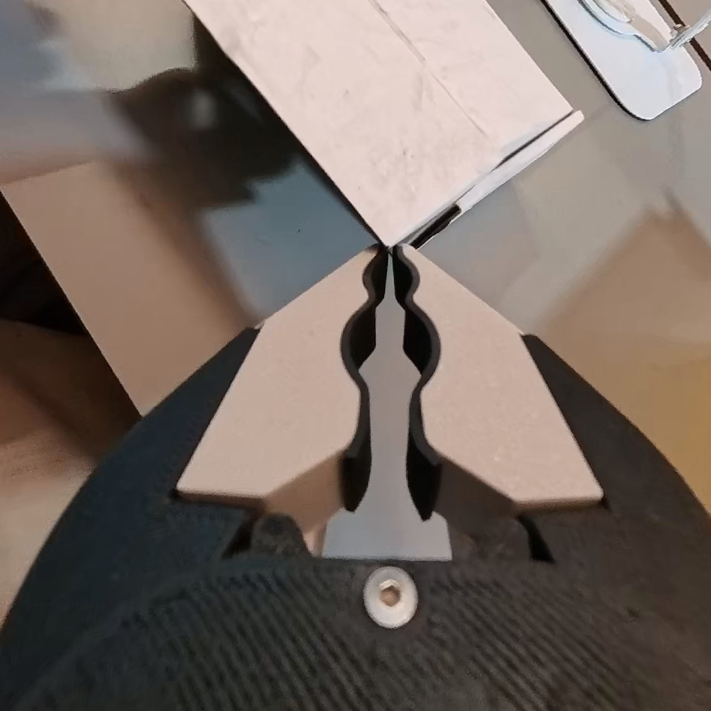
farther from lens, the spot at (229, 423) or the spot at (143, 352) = The spot at (143, 352)
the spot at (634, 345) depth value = 0.251 m
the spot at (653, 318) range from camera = 0.263 m
